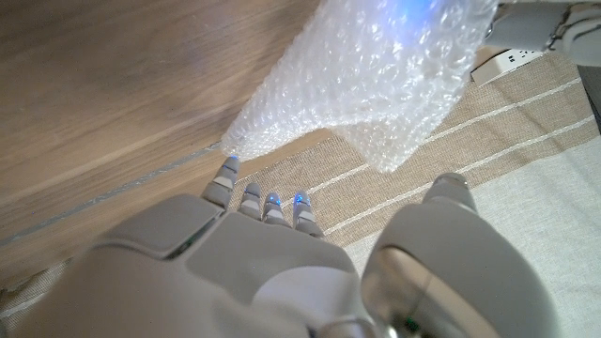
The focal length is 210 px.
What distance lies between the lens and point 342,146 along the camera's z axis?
0.574 m

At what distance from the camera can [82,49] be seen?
0.327 feet

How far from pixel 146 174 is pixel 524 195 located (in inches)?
34.93

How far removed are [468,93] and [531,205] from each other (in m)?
0.343

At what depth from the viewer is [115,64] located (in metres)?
0.114

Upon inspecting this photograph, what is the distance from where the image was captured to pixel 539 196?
1.950 ft

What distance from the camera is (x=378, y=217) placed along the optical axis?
56.5 cm

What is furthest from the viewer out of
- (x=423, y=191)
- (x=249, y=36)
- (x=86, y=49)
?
(x=423, y=191)

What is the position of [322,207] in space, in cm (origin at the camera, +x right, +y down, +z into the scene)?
(4.9, 7.8, 55.9)

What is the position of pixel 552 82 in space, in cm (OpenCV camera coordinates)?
(74.0, -26.0, 62.3)

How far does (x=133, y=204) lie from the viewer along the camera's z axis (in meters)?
0.339

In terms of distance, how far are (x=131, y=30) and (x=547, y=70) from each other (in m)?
0.990

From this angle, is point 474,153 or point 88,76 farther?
point 474,153

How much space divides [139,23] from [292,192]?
1.548 ft

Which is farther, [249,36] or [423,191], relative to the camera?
[423,191]

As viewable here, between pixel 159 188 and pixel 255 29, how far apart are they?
0.969 ft

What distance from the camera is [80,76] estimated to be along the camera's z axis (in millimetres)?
112

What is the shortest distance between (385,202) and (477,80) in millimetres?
413

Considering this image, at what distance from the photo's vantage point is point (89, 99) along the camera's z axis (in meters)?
0.127

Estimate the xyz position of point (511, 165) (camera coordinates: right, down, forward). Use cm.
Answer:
(59.2, -2.8, 59.7)

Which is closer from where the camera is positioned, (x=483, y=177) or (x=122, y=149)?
(x=122, y=149)

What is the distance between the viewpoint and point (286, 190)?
0.557 meters

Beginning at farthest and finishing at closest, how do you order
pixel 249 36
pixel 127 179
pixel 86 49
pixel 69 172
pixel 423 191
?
pixel 423 191
pixel 127 179
pixel 69 172
pixel 249 36
pixel 86 49
